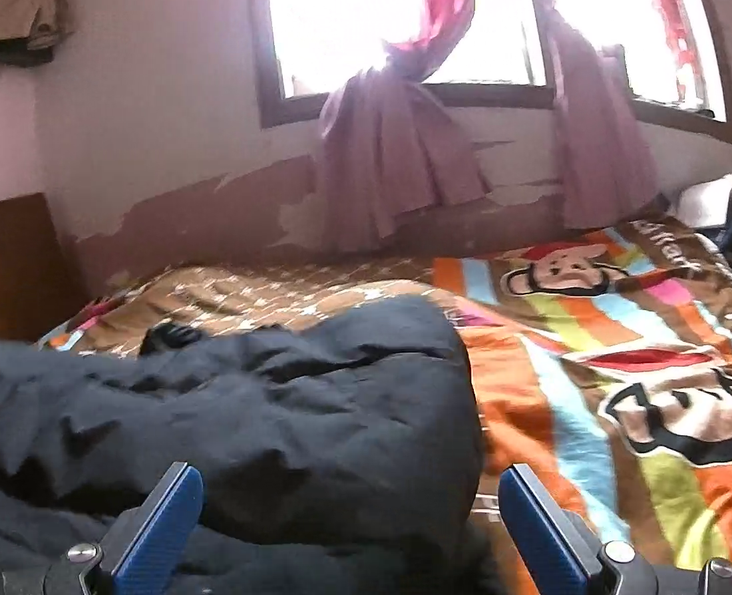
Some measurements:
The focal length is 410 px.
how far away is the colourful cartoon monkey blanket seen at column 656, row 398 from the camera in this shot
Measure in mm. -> 414 millimetres
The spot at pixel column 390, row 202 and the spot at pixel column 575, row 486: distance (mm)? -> 941 millimetres
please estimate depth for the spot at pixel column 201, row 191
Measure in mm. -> 1232 millimetres
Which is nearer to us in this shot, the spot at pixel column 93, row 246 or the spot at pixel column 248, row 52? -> the spot at pixel column 248, row 52
